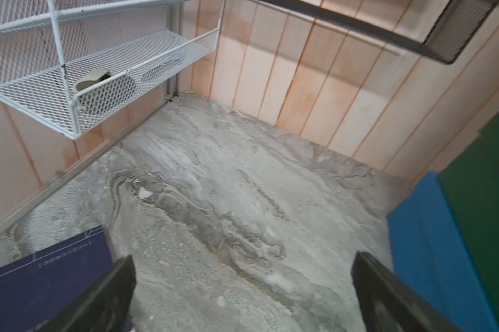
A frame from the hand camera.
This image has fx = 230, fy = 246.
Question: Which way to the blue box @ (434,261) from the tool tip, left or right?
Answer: right

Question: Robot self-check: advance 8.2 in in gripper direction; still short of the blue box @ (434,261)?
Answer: no

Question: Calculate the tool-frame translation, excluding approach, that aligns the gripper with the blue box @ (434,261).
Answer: 9.2 in to the right and 6.6 in down

